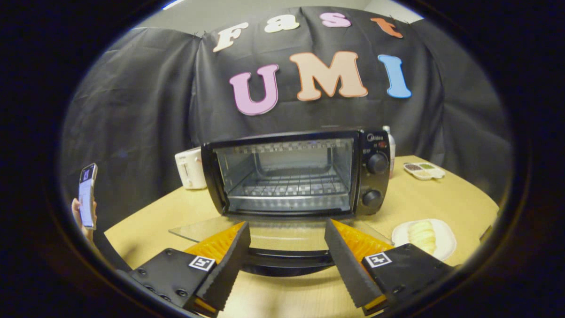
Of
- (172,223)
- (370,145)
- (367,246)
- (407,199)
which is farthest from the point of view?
(172,223)

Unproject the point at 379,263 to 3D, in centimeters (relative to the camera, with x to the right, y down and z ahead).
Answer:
(5.2, 6.5, 5.1)

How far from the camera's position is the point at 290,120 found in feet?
2.528

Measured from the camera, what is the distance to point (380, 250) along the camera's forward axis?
70 millimetres

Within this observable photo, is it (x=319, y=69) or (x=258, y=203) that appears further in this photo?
(x=319, y=69)

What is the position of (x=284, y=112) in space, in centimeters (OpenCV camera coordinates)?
(1.0, -27.9, 76.3)

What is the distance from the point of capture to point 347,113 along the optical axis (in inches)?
26.74

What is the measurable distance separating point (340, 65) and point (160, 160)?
45.58 inches

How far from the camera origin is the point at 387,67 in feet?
1.705

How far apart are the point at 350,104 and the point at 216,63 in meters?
0.907

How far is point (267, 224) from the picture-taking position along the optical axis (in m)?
0.321

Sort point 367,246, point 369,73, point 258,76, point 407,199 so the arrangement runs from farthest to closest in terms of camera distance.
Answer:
point 258,76 > point 369,73 > point 407,199 > point 367,246

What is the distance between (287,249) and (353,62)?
89.6 centimetres

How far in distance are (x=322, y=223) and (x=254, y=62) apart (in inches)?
37.20

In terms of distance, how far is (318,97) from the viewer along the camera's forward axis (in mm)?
690

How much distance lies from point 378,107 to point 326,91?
10.98 inches

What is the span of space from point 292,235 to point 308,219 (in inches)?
2.01

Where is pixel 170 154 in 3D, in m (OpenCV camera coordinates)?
(-0.696, -0.040, 0.772)

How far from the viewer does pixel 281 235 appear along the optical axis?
11.00 inches

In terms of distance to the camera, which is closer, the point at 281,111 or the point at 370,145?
the point at 370,145

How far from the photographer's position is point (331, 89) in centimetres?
65.6

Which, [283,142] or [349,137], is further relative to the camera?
[283,142]

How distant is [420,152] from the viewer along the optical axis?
24.20 inches
